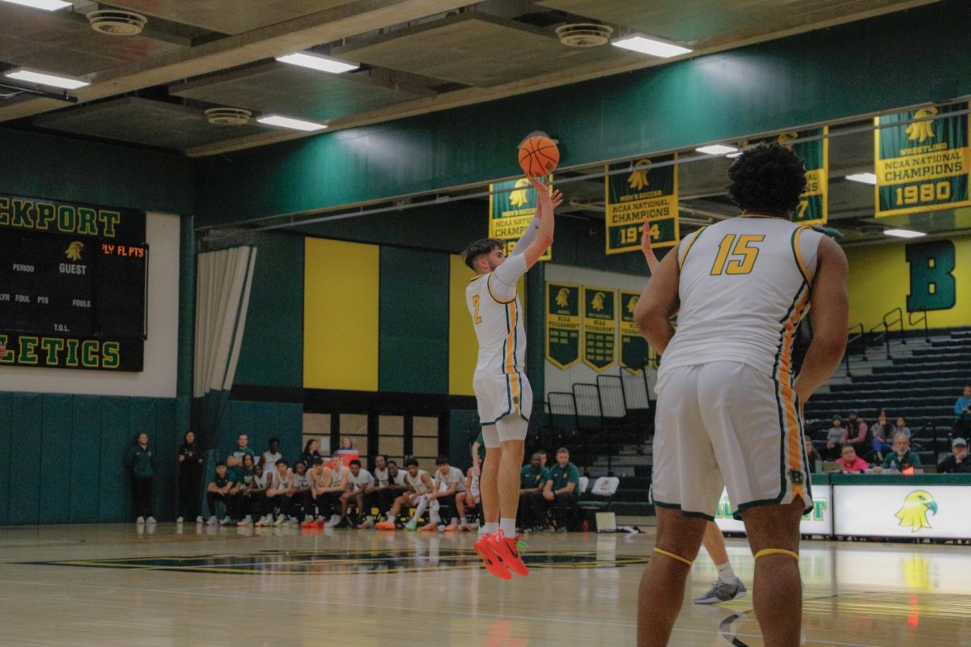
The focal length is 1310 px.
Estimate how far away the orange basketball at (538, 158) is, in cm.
857.0
